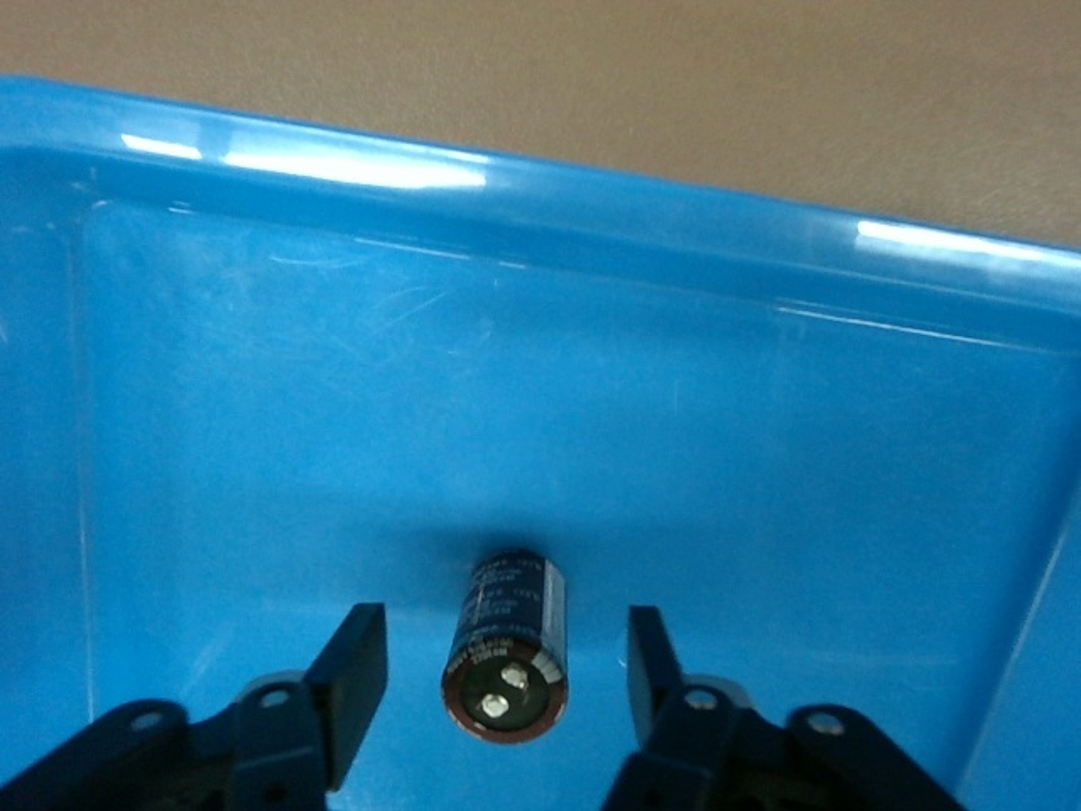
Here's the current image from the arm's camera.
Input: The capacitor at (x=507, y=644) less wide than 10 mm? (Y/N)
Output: N
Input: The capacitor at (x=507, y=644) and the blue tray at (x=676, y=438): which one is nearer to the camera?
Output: the capacitor
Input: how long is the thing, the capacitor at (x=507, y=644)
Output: ~5.2 cm
